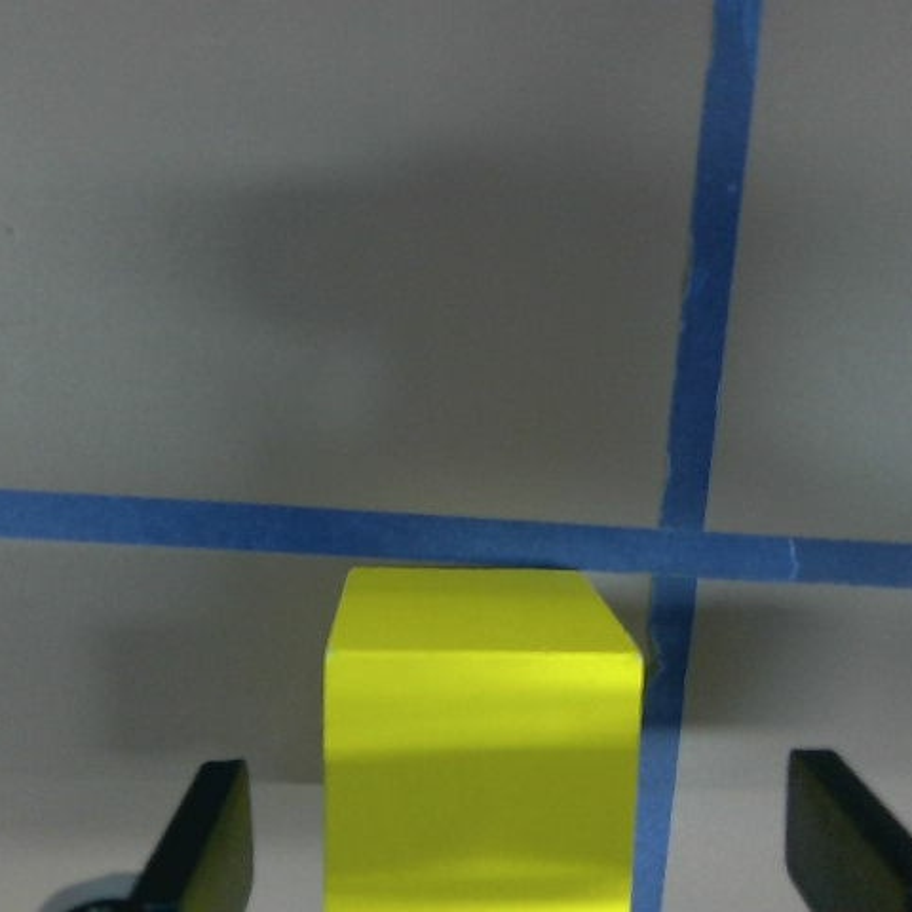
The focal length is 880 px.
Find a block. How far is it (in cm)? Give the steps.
Pixel: (483, 688)
Endpoints: (325, 740), (639, 740)
Size in pixels = 639 − 325 = 314 px
True size ≈ 4.7 cm
Distance from the camera = focal length × true size ÷ size in pixels = 880 × 4.7 ÷ 314 = 13.2 cm
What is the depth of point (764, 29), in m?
0.17
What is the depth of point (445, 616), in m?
0.15
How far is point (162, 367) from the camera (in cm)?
18.3
